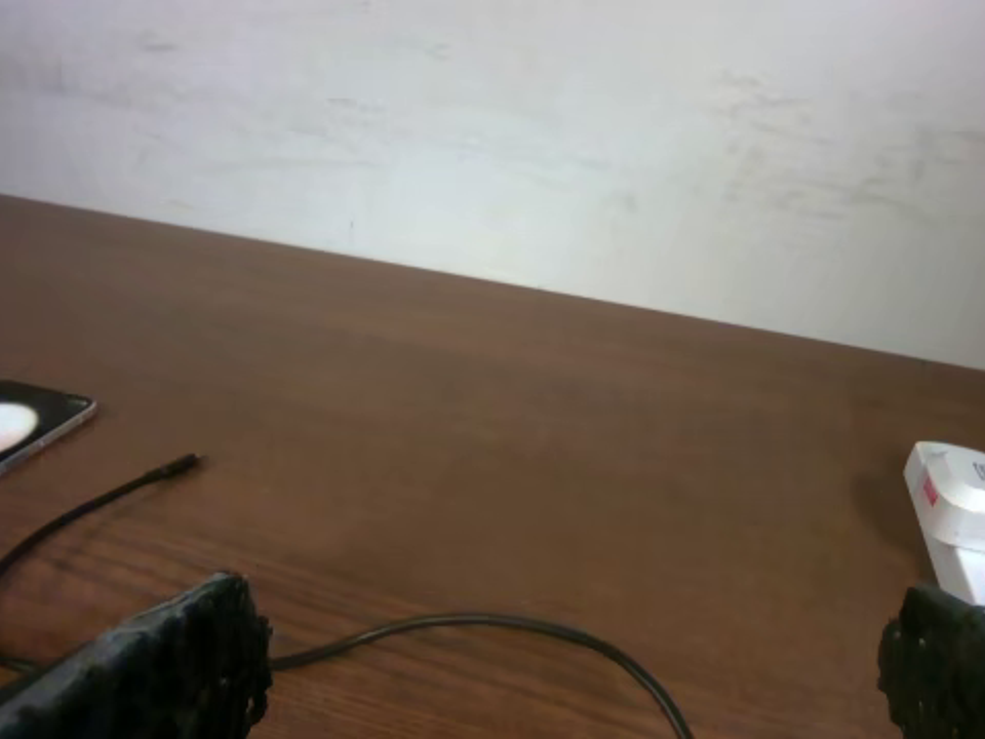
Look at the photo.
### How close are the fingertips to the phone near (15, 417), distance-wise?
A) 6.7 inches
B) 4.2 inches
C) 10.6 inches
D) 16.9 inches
D)

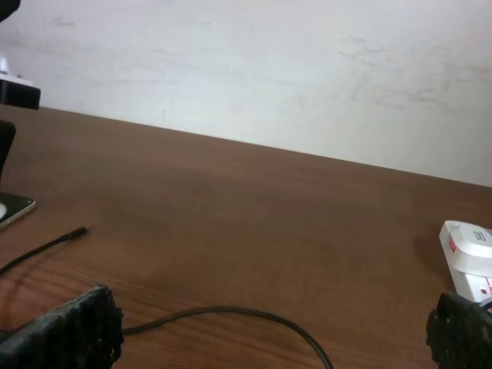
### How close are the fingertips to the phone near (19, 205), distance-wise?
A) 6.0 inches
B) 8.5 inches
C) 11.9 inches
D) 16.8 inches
D)

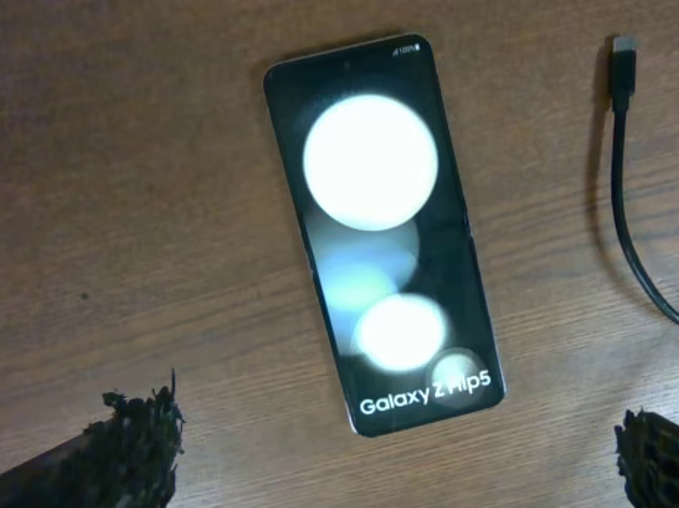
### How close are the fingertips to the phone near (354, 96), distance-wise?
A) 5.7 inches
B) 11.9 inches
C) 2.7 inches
A)

